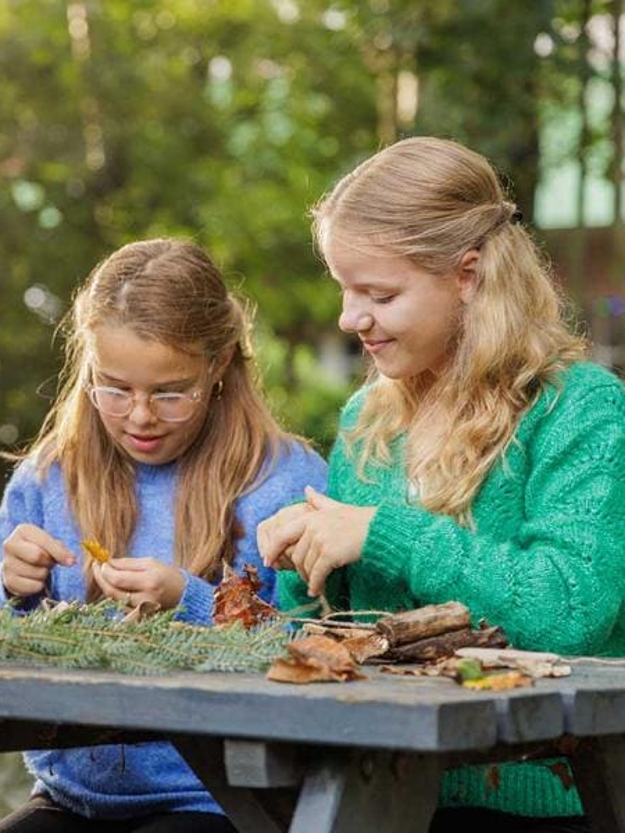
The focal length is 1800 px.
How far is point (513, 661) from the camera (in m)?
2.471
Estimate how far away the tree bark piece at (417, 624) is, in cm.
258.0
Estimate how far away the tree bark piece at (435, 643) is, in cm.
258.0
